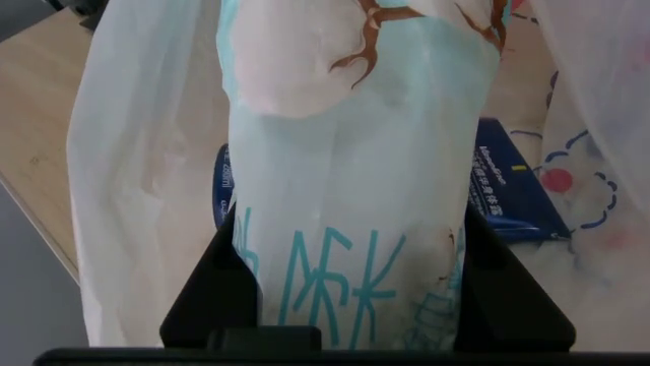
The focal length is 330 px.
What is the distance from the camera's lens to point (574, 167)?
179mm

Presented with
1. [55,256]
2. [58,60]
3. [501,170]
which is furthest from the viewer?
[58,60]

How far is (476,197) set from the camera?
0.169 metres

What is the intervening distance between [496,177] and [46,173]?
0.383 m

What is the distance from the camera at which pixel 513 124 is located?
21.1 cm

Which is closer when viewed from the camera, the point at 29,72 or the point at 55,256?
the point at 55,256

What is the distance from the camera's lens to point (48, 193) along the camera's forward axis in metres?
0.293

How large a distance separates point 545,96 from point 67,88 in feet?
1.672

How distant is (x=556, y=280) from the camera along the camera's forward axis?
14.4 cm

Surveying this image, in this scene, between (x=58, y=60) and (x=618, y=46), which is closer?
(x=618, y=46)

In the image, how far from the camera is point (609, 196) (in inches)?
6.33

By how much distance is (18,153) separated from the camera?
345 millimetres

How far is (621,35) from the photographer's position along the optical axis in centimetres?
20.5

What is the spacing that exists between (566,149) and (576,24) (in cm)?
9.1

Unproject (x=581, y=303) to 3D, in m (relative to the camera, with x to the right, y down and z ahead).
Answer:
(0.104, 0.049, 0.136)

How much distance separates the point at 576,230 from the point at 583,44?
0.127 m

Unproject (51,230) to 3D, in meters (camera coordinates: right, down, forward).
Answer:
(-0.221, 0.037, 0.264)

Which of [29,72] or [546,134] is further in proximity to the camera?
[29,72]

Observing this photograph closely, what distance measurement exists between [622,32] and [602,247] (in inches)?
5.83

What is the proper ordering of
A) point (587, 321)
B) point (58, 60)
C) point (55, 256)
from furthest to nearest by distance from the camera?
point (58, 60), point (55, 256), point (587, 321)

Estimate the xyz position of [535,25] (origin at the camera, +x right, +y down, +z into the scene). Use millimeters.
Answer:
(145, -110, 230)

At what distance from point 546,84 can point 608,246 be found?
0.370 ft

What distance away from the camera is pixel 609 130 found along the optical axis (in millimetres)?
180
